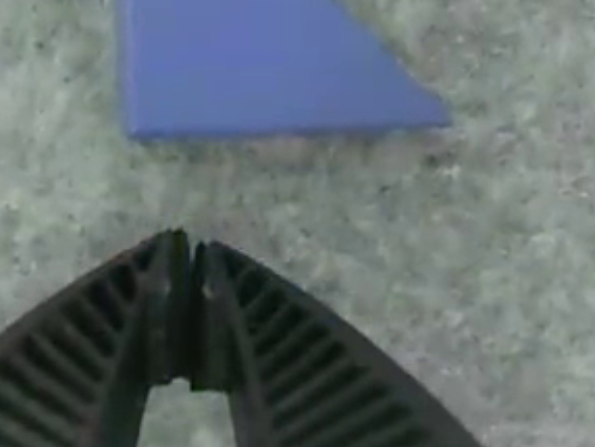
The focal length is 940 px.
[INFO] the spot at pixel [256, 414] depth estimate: 9.9 centimetres
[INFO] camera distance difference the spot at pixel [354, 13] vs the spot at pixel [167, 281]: 2.4 centimetres
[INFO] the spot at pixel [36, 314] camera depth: 10.8 centimetres
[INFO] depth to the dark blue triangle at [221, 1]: 12.6 centimetres
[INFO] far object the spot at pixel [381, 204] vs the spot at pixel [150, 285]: the spot at pixel [381, 204]
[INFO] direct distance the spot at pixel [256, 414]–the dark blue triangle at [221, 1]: 5.7 centimetres
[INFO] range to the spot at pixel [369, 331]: 14.6 centimetres
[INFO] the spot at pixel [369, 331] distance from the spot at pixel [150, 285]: 4.3 centimetres
